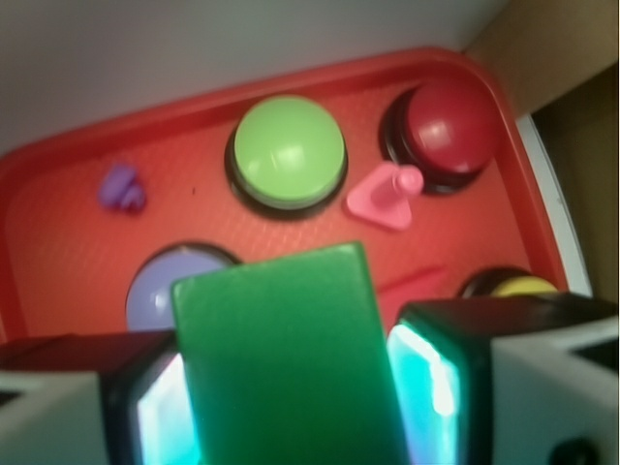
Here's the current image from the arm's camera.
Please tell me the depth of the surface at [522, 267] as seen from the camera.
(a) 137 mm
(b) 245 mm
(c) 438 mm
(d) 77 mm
b
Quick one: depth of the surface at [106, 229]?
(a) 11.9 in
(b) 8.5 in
b
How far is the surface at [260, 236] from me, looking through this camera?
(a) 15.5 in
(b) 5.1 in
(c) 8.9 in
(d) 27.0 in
c
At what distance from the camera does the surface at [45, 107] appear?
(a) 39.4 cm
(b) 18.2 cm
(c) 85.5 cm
b
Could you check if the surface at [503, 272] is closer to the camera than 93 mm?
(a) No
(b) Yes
a
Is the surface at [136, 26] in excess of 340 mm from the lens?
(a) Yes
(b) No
b
